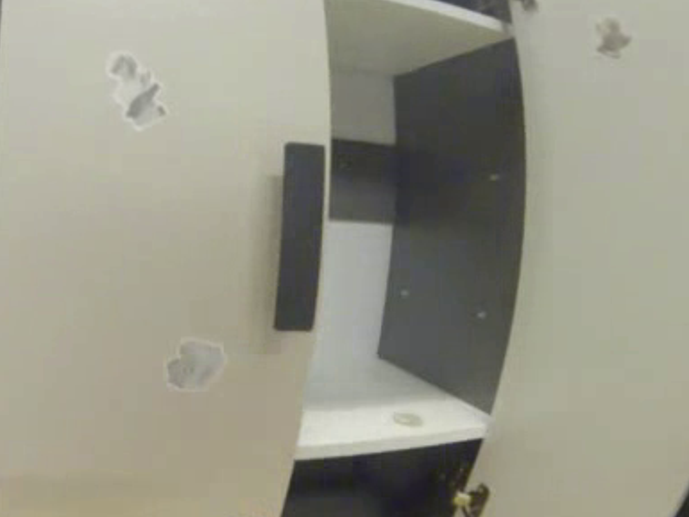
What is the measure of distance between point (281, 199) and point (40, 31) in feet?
0.746

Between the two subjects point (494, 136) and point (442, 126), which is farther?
point (442, 126)

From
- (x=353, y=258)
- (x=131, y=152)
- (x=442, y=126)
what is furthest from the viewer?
(x=353, y=258)

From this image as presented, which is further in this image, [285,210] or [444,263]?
[444,263]

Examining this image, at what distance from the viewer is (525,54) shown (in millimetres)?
574

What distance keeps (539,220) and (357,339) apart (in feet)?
1.271

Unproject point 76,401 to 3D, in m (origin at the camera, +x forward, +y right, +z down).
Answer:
(0.384, -0.195, 0.126)

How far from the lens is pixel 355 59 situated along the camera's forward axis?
0.749 m

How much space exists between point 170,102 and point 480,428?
0.501 meters

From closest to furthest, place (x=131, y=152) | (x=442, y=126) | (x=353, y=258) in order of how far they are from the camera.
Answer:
(x=131, y=152) < (x=442, y=126) < (x=353, y=258)

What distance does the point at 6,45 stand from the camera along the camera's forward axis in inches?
13.14

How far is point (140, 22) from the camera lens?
38.0 cm

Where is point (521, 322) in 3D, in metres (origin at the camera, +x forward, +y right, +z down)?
(0.599, 0.199, 0.073)

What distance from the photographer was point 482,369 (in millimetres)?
666

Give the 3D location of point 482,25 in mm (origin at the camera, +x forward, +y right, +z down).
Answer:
(580, 181, -273)

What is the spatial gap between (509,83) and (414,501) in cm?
58.0

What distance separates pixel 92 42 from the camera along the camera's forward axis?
1.193 ft

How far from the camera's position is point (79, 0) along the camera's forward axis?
1.170ft

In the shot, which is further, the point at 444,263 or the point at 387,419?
the point at 444,263

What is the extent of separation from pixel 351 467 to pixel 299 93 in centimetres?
65.1

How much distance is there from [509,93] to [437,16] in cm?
12.3

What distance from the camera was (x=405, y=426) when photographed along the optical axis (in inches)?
23.73

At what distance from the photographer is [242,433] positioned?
45.1 cm
